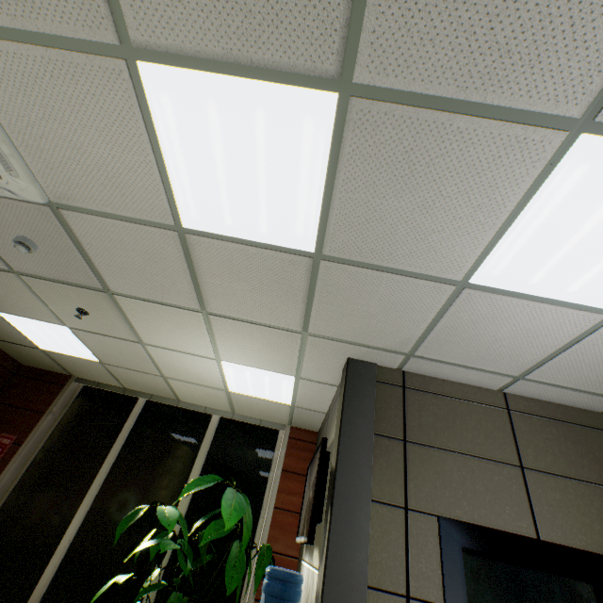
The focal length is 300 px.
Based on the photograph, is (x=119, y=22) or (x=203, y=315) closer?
(x=119, y=22)

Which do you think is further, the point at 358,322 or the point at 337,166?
the point at 358,322

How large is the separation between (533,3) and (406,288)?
4.84 feet

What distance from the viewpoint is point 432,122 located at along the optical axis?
1353 millimetres

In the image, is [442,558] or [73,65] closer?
[73,65]

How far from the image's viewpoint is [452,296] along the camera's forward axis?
2.16m

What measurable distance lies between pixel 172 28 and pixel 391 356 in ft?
8.97

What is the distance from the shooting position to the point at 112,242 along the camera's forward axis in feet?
7.91

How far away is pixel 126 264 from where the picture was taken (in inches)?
102

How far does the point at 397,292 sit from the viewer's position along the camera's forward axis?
7.29 feet

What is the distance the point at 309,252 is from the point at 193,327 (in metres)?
1.75

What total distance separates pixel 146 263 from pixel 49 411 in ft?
14.5

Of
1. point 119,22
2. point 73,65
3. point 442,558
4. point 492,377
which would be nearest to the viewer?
point 119,22

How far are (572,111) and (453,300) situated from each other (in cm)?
123

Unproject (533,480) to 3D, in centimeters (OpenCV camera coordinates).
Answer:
(194, 150, 252)

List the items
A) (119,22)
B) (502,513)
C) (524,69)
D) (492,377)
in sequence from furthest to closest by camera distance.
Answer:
(492,377)
(502,513)
(119,22)
(524,69)

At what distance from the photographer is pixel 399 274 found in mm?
2096

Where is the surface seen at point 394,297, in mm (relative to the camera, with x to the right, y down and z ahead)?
(698, -32, 2268)

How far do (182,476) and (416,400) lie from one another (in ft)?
13.1

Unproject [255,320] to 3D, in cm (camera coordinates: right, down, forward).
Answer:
(-44, 18, 288)

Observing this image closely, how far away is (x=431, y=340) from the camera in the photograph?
259cm

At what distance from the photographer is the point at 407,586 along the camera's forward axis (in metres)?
2.05

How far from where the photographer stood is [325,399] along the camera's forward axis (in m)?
4.04
